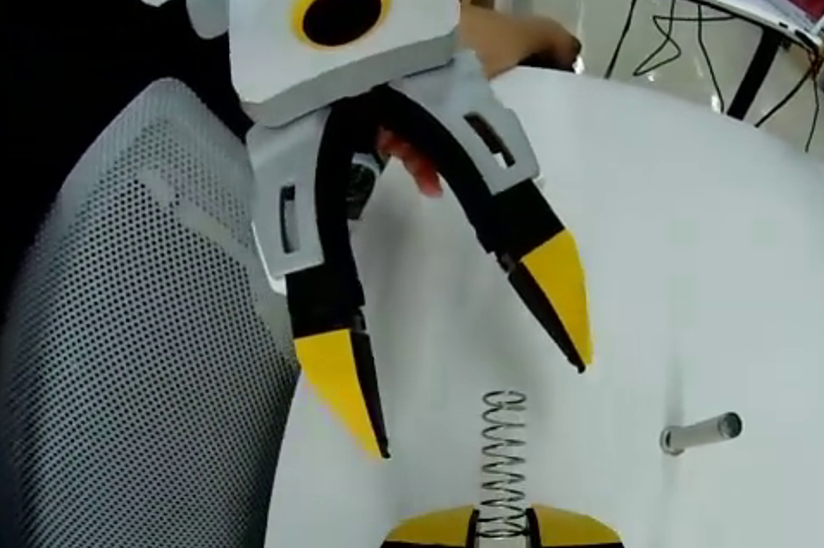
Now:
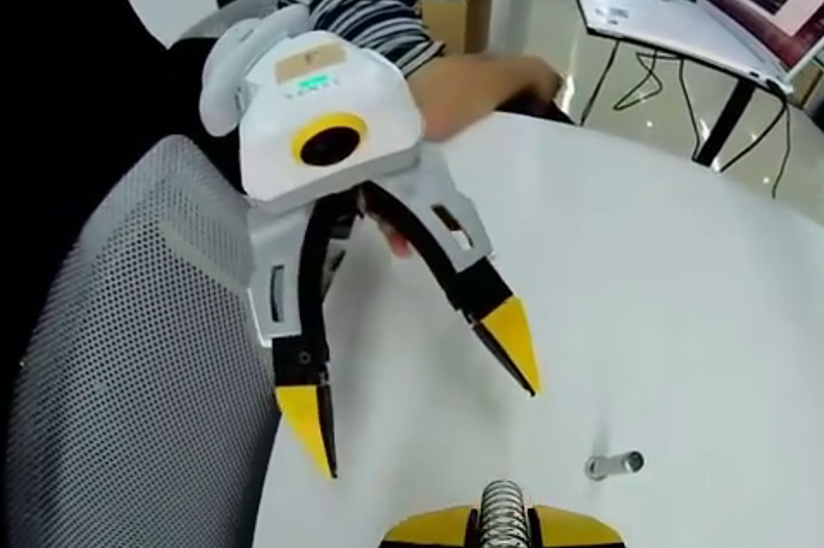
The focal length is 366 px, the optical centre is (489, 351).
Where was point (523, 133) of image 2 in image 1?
[551, 87]
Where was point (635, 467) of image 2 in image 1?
[733, 432]
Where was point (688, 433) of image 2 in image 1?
[762, 397]
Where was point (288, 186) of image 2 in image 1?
[292, 79]
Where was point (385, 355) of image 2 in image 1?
[416, 318]
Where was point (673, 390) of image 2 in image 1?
[743, 349]
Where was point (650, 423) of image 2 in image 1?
[724, 386]
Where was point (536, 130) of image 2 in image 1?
[565, 83]
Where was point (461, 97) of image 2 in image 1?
[482, 50]
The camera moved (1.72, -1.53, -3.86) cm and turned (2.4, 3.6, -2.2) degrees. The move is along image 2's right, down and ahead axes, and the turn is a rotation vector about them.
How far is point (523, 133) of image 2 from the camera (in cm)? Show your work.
In image 1: (551, 87)
Lens distortion: too large to triangulate
Estimated depth ≈ 35.3 cm
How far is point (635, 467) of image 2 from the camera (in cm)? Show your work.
In image 1: (733, 432)
Lens distortion: too large to triangulate
Estimated depth ≈ 16.7 cm
